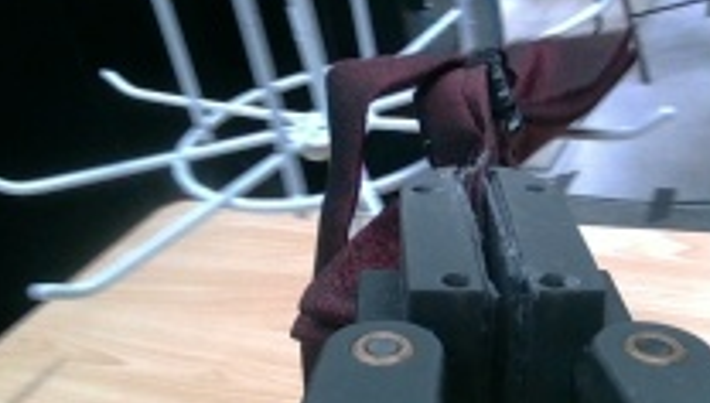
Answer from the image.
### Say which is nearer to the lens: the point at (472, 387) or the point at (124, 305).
point at (472, 387)

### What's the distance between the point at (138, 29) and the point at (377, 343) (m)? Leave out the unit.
1.382

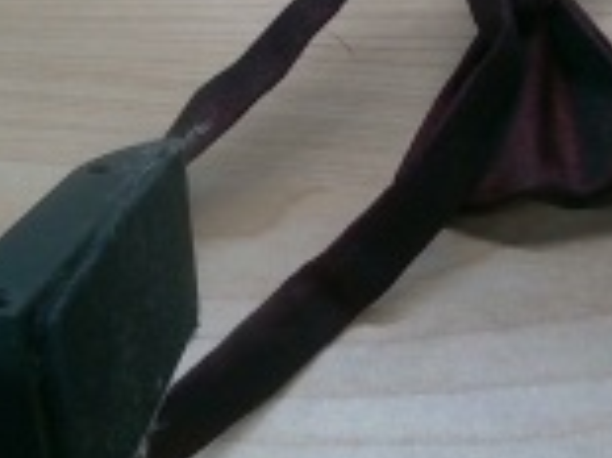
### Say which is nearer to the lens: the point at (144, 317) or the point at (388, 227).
point at (144, 317)

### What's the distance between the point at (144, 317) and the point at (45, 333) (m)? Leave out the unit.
0.018

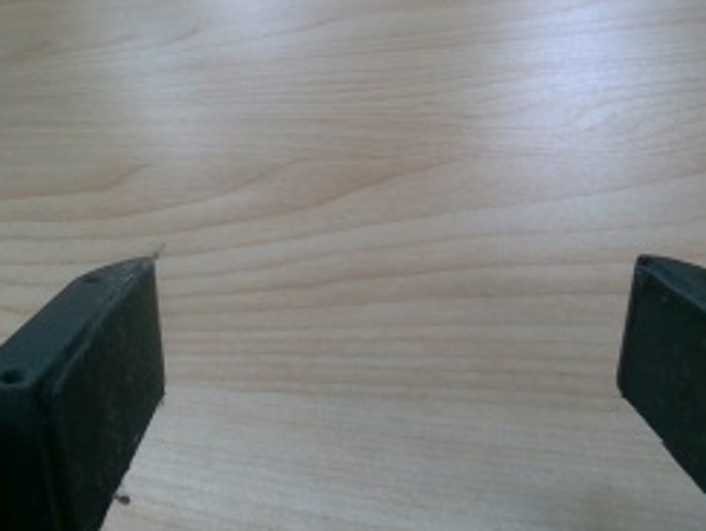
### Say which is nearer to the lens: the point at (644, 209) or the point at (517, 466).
point at (517, 466)

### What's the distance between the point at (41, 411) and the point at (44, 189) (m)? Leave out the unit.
0.185

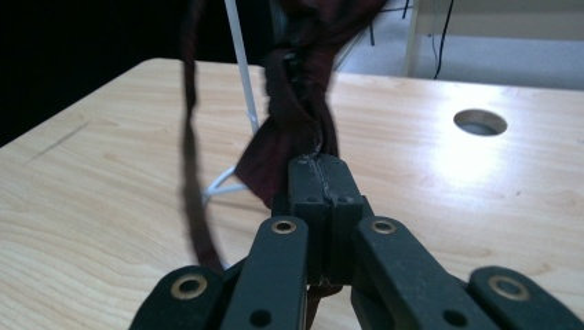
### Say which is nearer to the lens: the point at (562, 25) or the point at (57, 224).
point at (57, 224)

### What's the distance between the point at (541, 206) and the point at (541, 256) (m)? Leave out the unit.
0.047

